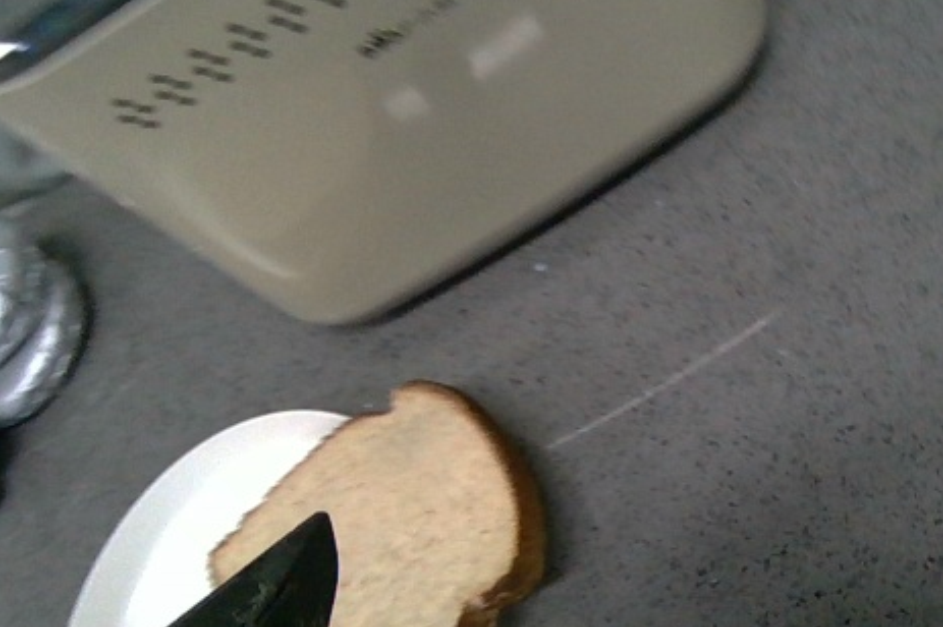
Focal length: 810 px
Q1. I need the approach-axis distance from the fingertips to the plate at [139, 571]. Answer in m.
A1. around 0.174 meters

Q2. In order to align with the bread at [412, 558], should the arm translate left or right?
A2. left

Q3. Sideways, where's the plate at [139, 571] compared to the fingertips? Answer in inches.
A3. left: 7.8 inches

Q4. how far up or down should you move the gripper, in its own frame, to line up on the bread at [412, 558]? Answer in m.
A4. down: 0.128 meters

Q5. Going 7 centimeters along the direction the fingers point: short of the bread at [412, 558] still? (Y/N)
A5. Y

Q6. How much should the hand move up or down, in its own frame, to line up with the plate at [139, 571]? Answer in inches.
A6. down: 7.2 inches

